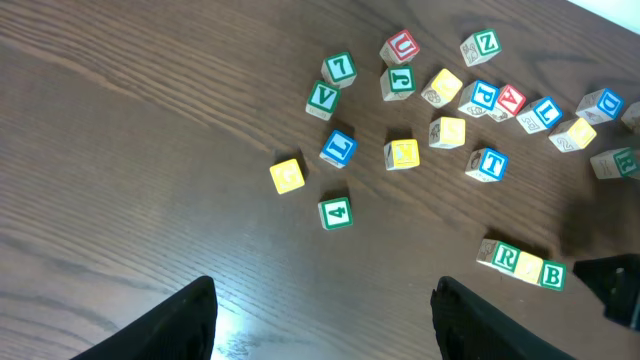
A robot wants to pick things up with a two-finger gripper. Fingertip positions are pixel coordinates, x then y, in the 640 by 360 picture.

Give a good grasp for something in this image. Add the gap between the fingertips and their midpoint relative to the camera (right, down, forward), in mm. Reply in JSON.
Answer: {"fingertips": [[449, 61], [500, 39]], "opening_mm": 79, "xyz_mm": [195, -167, 411]}

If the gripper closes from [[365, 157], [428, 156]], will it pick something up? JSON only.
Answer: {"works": true}

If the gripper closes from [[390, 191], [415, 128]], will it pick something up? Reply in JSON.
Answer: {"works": true}

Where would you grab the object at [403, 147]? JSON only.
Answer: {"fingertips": [[387, 125], [408, 187]]}

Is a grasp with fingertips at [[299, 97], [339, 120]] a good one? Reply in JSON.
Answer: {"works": true}

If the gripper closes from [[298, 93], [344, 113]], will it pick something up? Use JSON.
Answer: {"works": true}

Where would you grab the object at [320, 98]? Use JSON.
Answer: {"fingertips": [[302, 94], [341, 113]]}

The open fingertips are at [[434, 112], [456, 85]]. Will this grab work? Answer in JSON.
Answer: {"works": true}

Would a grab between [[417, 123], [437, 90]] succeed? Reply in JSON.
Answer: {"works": false, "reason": "finger_hits_object"}

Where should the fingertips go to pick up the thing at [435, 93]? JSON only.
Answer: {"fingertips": [[420, 77], [453, 104]]}

